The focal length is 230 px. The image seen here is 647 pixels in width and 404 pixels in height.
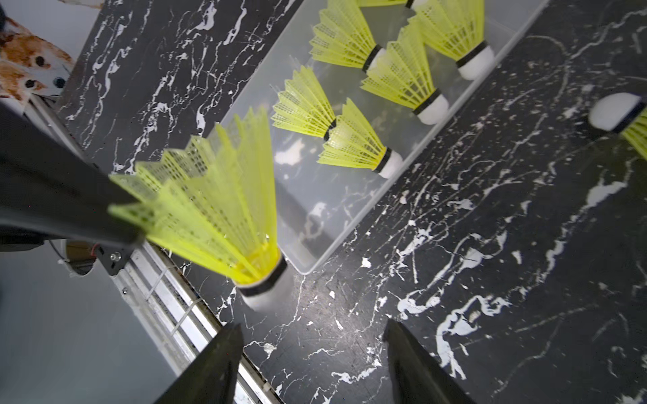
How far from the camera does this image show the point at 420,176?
0.233 m

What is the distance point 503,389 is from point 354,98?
0.299 meters

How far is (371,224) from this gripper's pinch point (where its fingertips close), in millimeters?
166

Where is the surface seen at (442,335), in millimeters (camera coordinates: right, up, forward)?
(125, -119, 220)

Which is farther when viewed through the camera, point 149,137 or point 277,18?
point 149,137

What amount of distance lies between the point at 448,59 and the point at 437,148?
0.276 ft

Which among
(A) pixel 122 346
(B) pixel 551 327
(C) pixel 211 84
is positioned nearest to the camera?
(B) pixel 551 327

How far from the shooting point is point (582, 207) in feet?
0.631

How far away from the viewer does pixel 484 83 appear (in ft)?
0.718

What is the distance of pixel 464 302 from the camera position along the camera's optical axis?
21.6 centimetres

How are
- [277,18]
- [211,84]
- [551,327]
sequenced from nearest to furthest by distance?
1. [551,327]
2. [277,18]
3. [211,84]

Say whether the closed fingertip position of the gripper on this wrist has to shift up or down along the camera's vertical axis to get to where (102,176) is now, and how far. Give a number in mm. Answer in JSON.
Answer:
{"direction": "up", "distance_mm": 56}

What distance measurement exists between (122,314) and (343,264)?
0.362 meters

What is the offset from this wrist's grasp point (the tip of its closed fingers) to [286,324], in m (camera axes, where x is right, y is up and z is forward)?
(-0.033, -0.083, 0.176)

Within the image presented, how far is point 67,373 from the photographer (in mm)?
392

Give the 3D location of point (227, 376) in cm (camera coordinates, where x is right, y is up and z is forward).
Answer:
(-3.0, -5.6, 8.0)

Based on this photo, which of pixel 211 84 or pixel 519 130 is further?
pixel 211 84

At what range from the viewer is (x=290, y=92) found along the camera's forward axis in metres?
0.214

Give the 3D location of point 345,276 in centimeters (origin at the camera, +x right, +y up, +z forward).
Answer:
(3.5, -7.4, 25.2)

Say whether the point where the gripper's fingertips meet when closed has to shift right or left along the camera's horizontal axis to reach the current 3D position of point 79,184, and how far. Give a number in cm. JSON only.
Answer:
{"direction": "left", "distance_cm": 4.5}

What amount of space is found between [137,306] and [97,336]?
11.1 cm

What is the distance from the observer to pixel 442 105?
20.2 centimetres

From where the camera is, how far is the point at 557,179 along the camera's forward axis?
7.81 inches

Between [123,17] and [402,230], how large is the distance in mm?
552

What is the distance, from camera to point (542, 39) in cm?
20.6

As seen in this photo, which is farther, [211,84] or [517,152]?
[211,84]

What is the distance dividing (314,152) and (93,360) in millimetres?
481
